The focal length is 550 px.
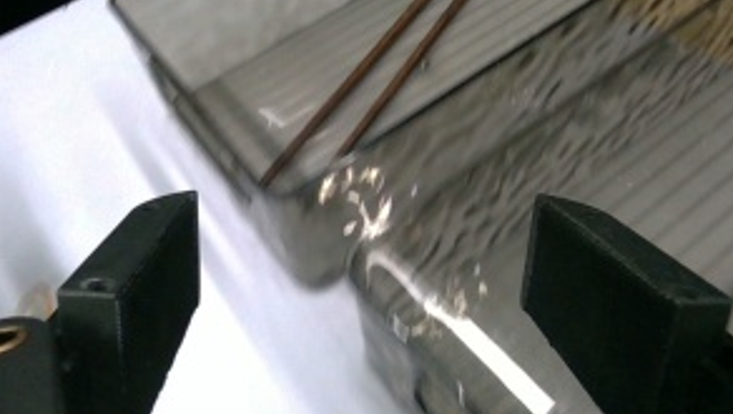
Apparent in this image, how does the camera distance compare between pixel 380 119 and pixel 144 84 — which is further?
pixel 144 84

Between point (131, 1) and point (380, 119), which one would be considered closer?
point (131, 1)

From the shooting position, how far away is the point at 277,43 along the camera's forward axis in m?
0.323

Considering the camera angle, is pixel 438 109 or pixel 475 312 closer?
pixel 438 109

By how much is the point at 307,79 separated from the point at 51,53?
0.179 metres

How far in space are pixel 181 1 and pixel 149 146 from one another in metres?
0.079

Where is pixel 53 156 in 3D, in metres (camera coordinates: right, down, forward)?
(-0.176, -0.028, 0.289)

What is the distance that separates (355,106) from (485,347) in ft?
0.461

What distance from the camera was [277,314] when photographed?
0.232 metres

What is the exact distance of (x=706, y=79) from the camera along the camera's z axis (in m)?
0.278

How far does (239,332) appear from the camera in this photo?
0.749ft

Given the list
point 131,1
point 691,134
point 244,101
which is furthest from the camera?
point 244,101

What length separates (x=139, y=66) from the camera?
32.4 centimetres

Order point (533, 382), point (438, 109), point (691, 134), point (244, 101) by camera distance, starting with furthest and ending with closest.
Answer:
point (244, 101) → point (691, 134) → point (533, 382) → point (438, 109)

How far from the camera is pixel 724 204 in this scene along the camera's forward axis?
9.78 inches

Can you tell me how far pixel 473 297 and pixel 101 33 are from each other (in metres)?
0.291

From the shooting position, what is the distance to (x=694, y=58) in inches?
9.50

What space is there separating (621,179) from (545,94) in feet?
0.178

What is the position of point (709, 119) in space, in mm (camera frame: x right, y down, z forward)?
(161, -42, 274)

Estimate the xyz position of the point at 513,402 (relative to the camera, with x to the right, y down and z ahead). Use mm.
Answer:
(53, 71, 208)

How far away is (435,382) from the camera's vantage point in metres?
0.144

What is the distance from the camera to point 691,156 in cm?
26.3

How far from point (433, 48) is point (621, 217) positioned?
0.442 feet
